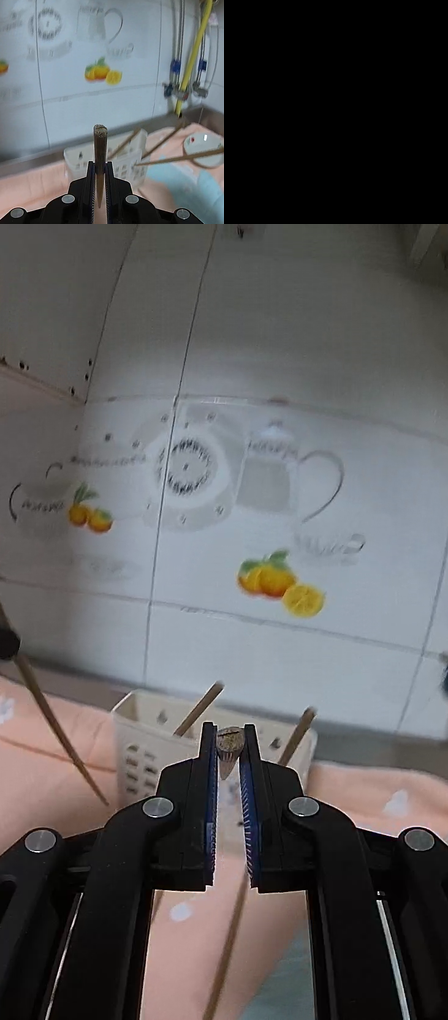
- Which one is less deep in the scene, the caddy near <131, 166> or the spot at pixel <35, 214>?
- The spot at pixel <35, 214>.
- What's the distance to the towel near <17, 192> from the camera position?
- 31 cm.
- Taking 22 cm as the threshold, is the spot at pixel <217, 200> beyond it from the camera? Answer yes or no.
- Yes.
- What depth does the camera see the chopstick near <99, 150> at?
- 10 cm.
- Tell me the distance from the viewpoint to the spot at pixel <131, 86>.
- 44 cm.
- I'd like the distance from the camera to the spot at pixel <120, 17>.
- 35 cm.
